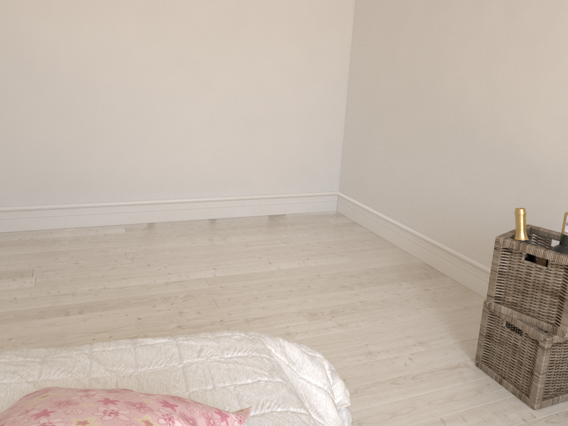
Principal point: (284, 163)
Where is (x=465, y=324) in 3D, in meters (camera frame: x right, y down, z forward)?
(0.81, 0.72, 2.19)

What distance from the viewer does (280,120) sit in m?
3.53

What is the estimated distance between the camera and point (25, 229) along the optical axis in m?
3.00

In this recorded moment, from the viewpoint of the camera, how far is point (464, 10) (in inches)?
102

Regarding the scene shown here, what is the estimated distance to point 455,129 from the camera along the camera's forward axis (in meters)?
2.66

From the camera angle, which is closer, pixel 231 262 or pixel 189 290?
pixel 189 290

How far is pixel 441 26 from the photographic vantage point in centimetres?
275

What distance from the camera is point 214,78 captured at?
3287mm

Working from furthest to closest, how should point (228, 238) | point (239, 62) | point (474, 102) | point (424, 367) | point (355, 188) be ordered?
point (355, 188)
point (239, 62)
point (228, 238)
point (474, 102)
point (424, 367)

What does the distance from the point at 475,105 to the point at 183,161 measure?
1.87 m

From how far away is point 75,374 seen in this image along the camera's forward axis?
2.86 ft

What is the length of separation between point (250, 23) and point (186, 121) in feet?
2.60

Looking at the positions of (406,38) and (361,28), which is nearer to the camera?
(406,38)

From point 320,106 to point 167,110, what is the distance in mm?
1125

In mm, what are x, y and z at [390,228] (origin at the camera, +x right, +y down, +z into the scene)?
(700, 423, 3208)

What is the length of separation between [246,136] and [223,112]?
242 millimetres

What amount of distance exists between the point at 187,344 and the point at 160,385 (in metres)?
0.13

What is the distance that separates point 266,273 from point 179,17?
5.59 ft

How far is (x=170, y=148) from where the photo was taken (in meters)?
3.26

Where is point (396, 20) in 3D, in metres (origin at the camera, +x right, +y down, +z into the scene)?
(0.72, -0.91, 3.12)

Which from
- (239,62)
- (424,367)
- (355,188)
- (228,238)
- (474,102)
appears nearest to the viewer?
(424,367)

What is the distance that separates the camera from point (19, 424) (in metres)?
0.55
